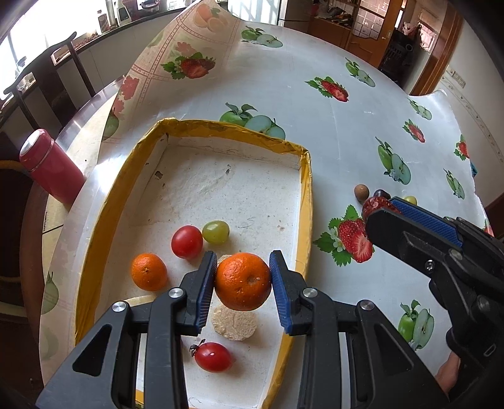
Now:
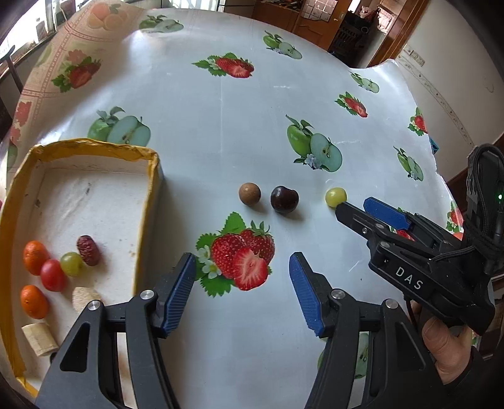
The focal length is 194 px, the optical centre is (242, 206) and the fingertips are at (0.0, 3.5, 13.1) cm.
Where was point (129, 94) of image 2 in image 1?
[255, 96]
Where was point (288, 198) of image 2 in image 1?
[385, 198]
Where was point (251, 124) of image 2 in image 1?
[355, 140]
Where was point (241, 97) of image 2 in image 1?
[345, 117]
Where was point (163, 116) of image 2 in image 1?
[293, 122]
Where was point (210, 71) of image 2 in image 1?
[320, 91]
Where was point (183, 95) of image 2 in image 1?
[305, 108]
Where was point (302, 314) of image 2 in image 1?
[391, 285]
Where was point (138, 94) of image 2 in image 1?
[265, 98]
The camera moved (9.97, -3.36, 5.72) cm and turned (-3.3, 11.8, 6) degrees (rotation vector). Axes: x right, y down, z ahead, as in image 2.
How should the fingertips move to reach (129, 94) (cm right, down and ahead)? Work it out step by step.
Same point in image 1: (255, 96)
Lens distortion: too large to triangulate
Depth by eye ≈ 19.3 cm
Right of the camera ≈ -14.9 cm
Down from the camera ≈ -14.8 cm
Offset = (right, down, depth) - fingertips = (-14.9, -14.8, 19.3) - (0.0, 3.5, 13.1) = (-14.9, -18.3, 6.2) cm
Between the fingers? no
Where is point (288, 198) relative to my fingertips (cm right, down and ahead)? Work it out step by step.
Same point in image 1: (385, 198)
Lens distortion: too large to triangulate
Depth by eye ≈ 18.7 cm
Right of the camera = (x - centre x) · depth / focal length = (288 - 242) · 18.7 / 194 = 4.4 cm
Down from the camera = (y - centre y) · depth / focal length = (198 - 206) · 18.7 / 194 = -0.8 cm
Offset = (right, down, depth) - fingertips = (4.4, -0.8, 18.7) - (0.0, 3.5, 13.1) = (4.4, -4.3, 5.6) cm
Between the fingers? no
